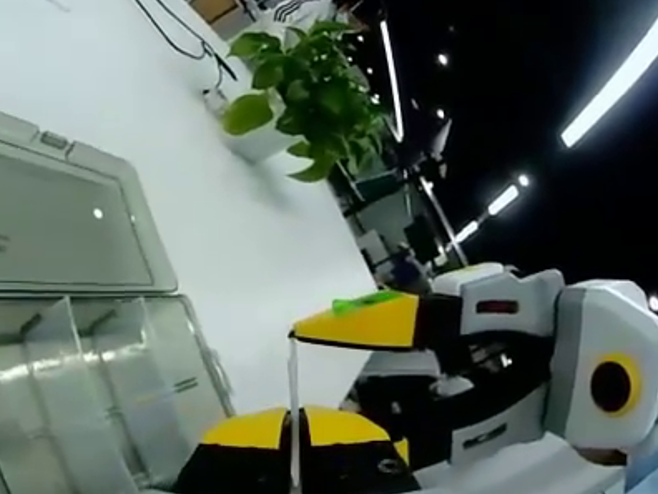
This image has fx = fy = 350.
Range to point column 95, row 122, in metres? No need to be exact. 0.26
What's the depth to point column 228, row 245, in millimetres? 429
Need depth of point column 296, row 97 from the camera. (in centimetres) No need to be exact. 57
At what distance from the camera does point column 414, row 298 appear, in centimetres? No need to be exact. 13
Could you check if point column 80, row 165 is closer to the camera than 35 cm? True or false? True
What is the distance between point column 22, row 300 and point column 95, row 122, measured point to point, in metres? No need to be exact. 0.22
